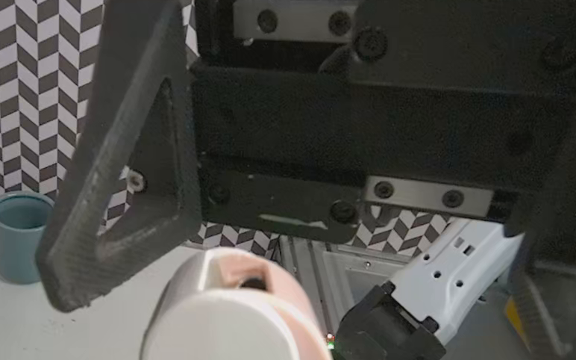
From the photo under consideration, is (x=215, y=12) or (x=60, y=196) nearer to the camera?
(x=60, y=196)

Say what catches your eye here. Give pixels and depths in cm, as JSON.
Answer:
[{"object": "grey-blue cup", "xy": [19, 237], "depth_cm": 48.8}]

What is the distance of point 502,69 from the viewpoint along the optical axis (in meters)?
0.133

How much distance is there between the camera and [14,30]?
588 millimetres

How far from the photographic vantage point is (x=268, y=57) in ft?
0.535

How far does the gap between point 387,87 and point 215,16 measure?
5.3cm

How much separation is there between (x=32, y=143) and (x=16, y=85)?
3.00 inches

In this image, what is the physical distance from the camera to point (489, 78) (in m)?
0.134

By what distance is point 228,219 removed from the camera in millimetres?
171

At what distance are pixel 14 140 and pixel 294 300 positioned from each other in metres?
0.669

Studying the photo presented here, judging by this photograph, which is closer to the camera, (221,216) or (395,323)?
(221,216)

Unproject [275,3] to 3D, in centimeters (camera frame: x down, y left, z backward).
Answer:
(-4.5, 0.5, -15.4)

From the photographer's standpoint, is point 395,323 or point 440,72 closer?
point 440,72

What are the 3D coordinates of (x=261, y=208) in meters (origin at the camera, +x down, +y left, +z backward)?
(0.009, 0.009, -0.166)

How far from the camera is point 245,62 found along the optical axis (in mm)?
165

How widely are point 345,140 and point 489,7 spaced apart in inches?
1.80

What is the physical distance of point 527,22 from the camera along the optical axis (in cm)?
12.9

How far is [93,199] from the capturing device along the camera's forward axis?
0.354 ft
